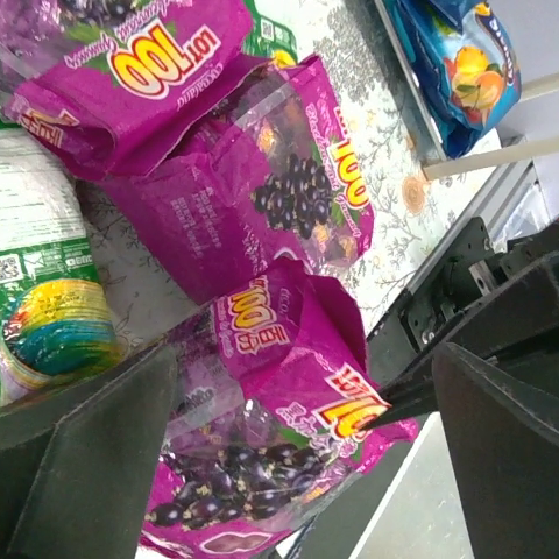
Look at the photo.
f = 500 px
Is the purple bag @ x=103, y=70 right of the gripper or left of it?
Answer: left
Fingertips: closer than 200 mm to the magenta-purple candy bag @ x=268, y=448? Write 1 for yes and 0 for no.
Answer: 1
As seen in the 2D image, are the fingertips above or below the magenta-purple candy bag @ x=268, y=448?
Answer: above
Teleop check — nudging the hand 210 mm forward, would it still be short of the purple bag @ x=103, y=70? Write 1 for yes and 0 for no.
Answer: 0
